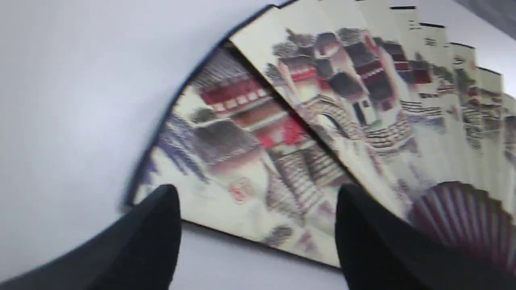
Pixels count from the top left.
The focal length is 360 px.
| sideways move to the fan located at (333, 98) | Right: 6.7 centimetres |
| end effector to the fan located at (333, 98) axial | 18.6 centimetres |
